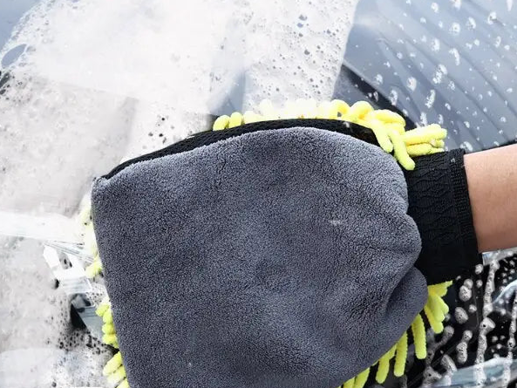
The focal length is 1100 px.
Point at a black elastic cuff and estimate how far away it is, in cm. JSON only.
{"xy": [443, 216], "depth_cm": 62.9}
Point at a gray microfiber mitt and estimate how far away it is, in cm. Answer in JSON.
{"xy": [252, 275], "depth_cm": 62.7}
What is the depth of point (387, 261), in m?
0.616
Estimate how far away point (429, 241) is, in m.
0.632
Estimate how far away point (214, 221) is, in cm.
62.7
